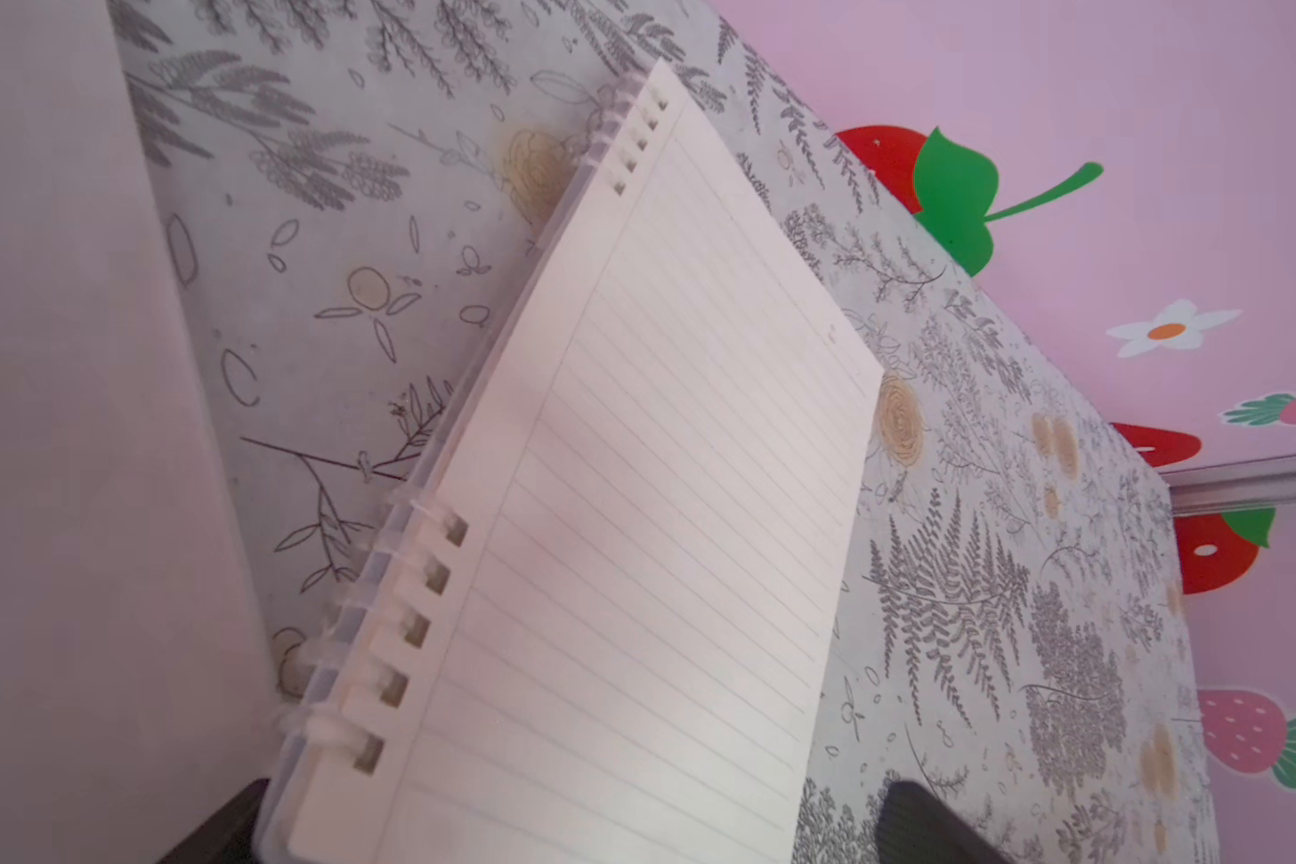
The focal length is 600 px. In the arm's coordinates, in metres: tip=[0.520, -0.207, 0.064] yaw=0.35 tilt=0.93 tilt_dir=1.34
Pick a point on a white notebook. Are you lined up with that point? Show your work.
White notebook: pixel (541, 771)
Where the gripper would land if lowered vertically: (514, 769)
Error right in the picture ≈ 0.007 m
Error up in the picture ≈ -0.001 m
Picture right, in the arm's axes = (cos(yaw), sin(yaw)) = (cos(0.35), sin(0.35)) = (0.939, 0.343)
Picture up, in the arm's axes = (-sin(yaw), cos(yaw)) = (-0.343, 0.939)
Move = error right × picture right + error up × picture up = 0.007 × (0.939, 0.343) + (-0.001) × (-0.343, 0.939) = (0.007, 0.001) m
Target = tip + move = (0.520, -0.207) + (0.007, 0.001) = (0.527, -0.206) m
Distance to move = √(0.007² + 0.001²) = 0.007 m
Lined up (within 0.02 m)? 0.007 < 0.02, so yes
